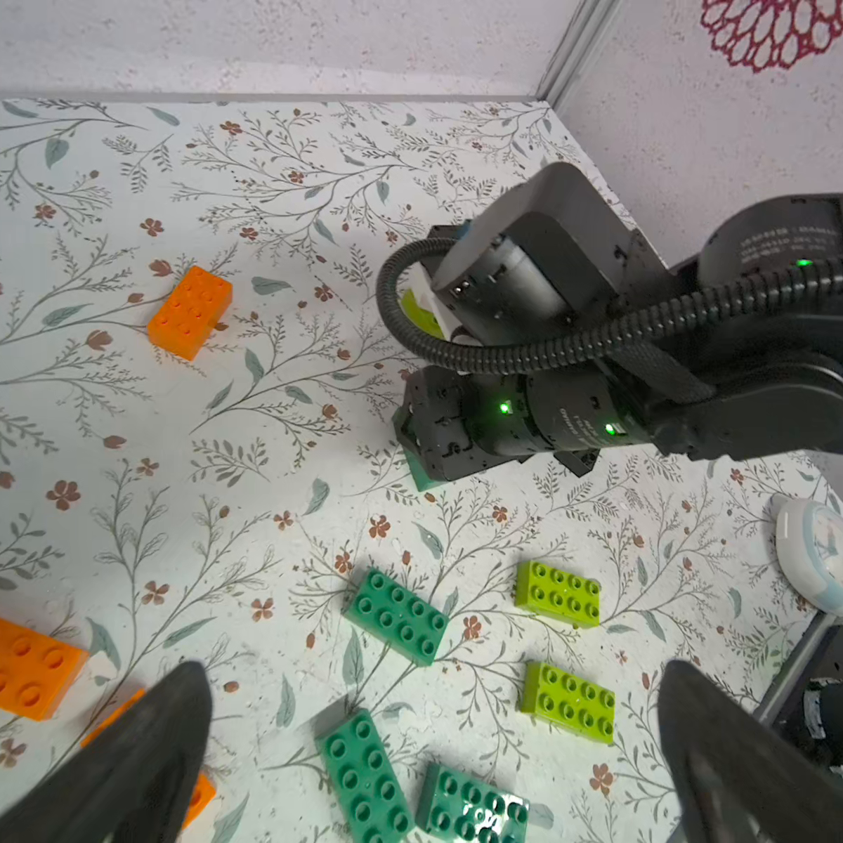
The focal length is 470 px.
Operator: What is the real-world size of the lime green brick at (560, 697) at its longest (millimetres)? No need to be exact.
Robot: 68 millimetres
